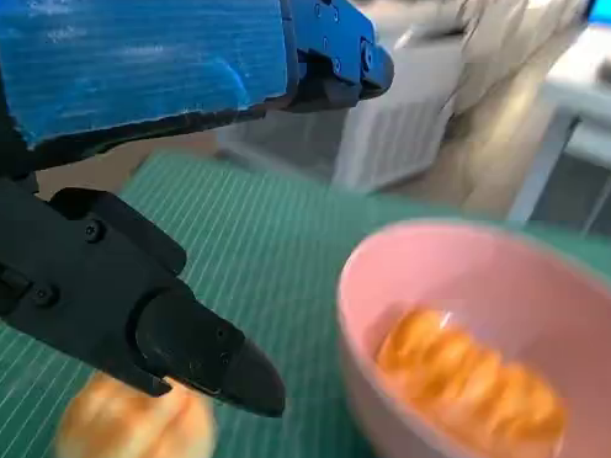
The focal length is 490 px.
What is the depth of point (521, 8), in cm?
301.8
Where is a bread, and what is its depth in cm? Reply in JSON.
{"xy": [471, 384], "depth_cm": 27.7}
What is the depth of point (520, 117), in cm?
309.9
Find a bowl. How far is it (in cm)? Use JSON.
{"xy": [391, 427], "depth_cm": 22.0}
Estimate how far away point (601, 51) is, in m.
1.235
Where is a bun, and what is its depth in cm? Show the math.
Pixel: (133, 432)
Edges: (58, 424), (214, 424)
Size in the image = 214 − 58 = 156 px
Real size ≈ 7.7 cm
Depth = focal length × real size / size in the image = 490 × 7.7 / 156 = 24.2 cm
